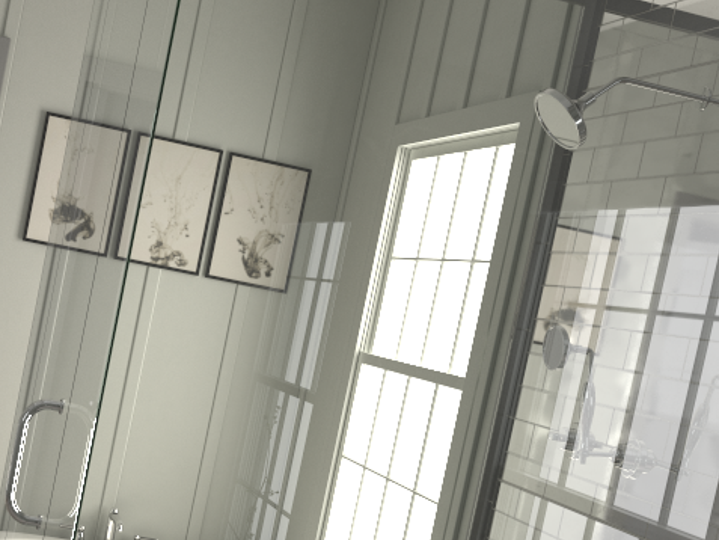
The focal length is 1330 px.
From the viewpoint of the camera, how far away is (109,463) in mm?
1888

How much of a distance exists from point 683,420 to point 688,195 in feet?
1.14

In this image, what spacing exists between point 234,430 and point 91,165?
0.78 m

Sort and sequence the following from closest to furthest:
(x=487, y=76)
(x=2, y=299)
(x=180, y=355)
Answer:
(x=180, y=355)
(x=487, y=76)
(x=2, y=299)

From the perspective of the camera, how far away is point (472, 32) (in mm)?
2051

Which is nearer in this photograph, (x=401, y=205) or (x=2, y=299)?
(x=401, y=205)

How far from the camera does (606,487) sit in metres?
2.14

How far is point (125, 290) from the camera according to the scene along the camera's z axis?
6.21ft

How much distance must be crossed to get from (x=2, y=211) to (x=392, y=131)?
291 centimetres

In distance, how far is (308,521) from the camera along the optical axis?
199cm

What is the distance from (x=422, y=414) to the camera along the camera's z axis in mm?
2043

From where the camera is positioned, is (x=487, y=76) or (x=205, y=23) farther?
(x=487, y=76)

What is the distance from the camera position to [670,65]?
2155mm

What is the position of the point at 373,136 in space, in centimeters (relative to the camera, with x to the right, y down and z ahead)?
(2, -19, 201)

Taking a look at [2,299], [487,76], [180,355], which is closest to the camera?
[180,355]

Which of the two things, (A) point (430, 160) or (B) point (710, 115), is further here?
(B) point (710, 115)

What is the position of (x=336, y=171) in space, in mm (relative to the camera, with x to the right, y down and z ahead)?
(-35, -144, 1990)

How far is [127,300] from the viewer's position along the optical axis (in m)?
1.89

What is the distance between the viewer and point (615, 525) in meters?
2.15

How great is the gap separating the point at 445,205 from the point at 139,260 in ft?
1.54

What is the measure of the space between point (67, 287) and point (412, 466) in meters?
0.84

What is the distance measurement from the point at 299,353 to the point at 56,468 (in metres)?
0.50

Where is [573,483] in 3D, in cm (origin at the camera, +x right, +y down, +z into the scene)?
(33, 33, 213)
